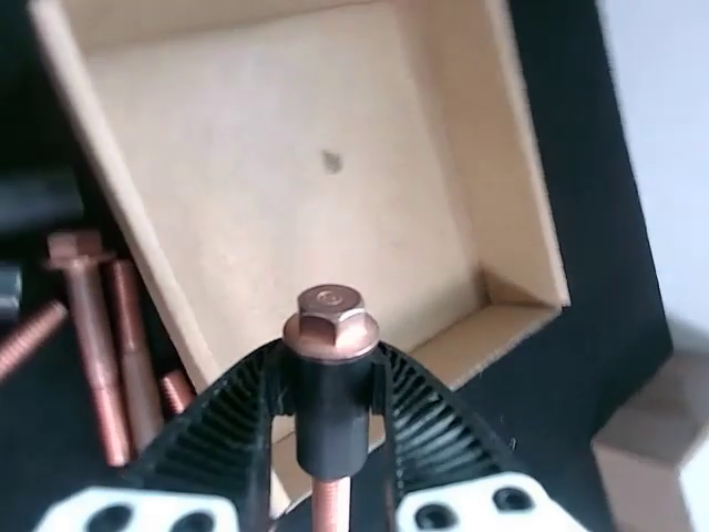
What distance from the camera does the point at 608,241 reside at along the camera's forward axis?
36.5 cm

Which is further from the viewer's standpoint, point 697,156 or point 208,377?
point 697,156

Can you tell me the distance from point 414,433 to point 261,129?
0.511 feet

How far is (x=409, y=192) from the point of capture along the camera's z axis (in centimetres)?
25.6

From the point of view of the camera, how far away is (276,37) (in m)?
0.216

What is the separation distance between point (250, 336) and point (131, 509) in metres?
0.135

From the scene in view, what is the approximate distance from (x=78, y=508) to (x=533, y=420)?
0.292m

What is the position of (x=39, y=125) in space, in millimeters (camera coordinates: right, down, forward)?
(-105, -45, 171)

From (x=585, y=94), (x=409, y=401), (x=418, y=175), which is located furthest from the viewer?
(x=585, y=94)

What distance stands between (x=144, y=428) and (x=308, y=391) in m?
0.095

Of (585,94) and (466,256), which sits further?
(585,94)

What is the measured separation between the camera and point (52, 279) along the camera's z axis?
17.3cm

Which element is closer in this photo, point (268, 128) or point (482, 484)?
point (482, 484)

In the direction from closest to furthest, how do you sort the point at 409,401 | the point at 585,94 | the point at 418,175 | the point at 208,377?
the point at 409,401
the point at 208,377
the point at 418,175
the point at 585,94

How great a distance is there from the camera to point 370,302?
0.794 ft

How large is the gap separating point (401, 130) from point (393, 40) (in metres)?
0.045

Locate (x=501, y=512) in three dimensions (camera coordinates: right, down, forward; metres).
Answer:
(0.023, 0.038, 0.076)

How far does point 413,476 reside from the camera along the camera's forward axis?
84 millimetres

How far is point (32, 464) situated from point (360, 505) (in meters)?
0.143

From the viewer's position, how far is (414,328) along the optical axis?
0.257 metres

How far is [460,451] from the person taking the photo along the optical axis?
88 mm

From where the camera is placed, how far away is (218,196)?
0.669ft

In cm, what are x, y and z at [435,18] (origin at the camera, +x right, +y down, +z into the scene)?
(4.4, -12.2, 25.6)
